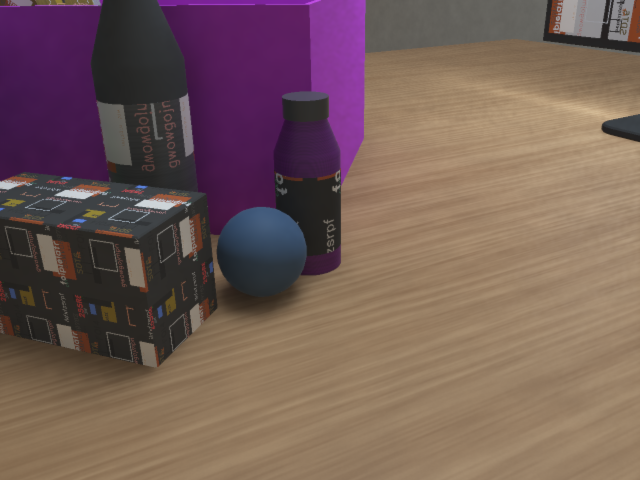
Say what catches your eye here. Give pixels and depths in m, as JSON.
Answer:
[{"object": "box", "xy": [104, 265], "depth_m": 0.318}]

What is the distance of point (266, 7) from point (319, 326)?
0.214 meters

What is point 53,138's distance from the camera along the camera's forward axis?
0.488 metres

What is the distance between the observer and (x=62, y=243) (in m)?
0.323

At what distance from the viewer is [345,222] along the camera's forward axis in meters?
0.515

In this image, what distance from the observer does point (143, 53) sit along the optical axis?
1.283 feet

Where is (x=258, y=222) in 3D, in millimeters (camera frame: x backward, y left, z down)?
(-377, 37, -10)

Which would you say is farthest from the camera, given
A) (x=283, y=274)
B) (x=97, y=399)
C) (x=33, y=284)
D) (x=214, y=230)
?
(x=214, y=230)

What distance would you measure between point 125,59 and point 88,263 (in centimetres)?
14.1

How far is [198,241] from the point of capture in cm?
35.8

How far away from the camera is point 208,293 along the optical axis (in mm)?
377

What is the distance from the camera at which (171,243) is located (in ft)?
1.089

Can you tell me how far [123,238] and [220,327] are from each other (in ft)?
0.299

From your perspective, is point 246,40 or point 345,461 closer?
point 345,461

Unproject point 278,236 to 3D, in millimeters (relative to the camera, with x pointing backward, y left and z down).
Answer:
(-376, 25, -2)

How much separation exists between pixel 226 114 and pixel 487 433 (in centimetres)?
28.4

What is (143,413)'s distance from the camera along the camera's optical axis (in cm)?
30.2
